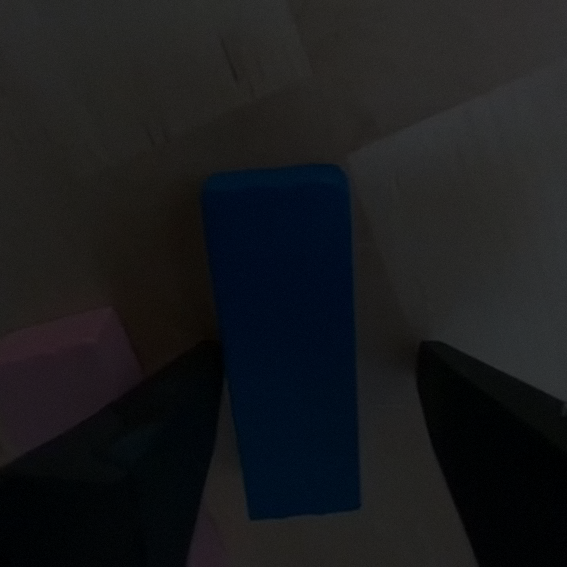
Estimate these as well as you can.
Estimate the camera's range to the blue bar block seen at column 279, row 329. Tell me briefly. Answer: 8.6cm or so.
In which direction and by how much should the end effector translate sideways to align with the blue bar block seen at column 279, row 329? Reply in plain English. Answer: For the blue bar block seen at column 279, row 329: 0.9cm to the left.
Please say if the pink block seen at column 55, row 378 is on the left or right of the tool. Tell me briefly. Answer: Left, I think.
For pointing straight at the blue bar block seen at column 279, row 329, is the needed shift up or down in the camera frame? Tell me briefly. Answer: Needs to go up.
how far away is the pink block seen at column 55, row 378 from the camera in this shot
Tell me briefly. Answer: 9.2cm from the camera.
